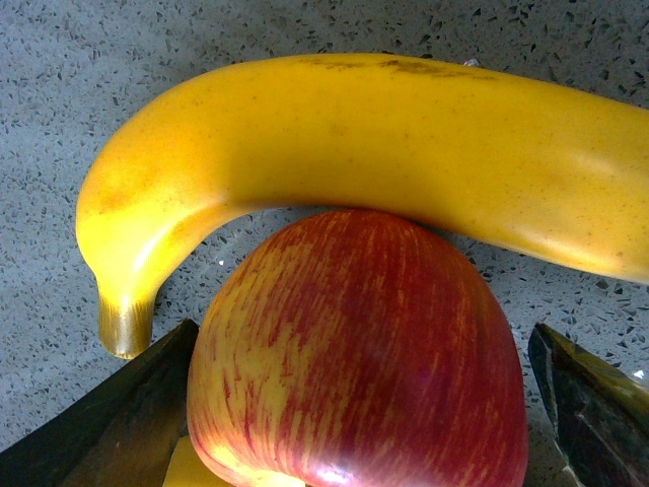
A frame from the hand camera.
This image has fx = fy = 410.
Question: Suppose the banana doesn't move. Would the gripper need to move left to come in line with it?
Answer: no

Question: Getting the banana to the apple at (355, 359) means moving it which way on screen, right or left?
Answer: left

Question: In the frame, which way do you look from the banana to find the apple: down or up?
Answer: down

